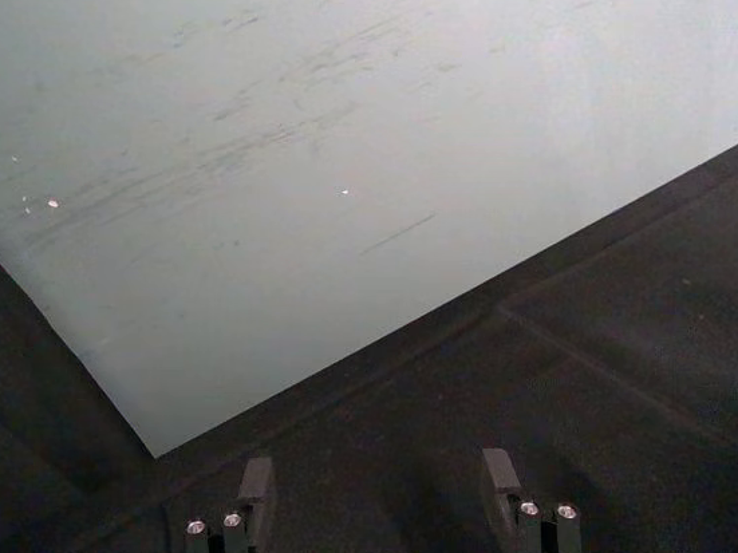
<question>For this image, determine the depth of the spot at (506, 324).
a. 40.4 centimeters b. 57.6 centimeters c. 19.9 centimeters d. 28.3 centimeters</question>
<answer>a. 40.4 centimeters</answer>
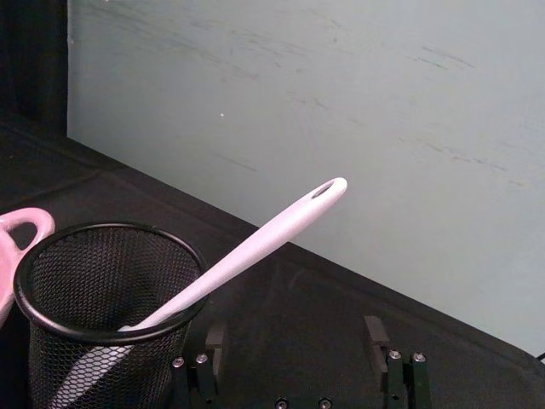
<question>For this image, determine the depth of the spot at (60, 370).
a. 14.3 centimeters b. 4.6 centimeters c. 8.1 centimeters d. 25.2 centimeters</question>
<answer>a. 14.3 centimeters</answer>
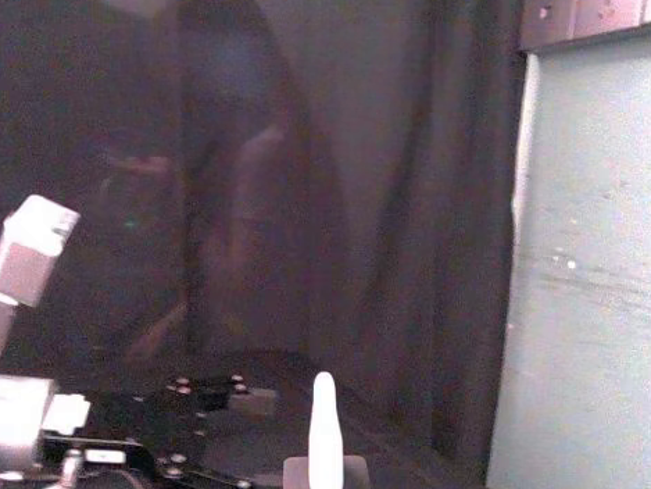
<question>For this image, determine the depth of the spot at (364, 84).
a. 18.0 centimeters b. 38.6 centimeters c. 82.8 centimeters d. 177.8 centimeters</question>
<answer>c. 82.8 centimeters</answer>
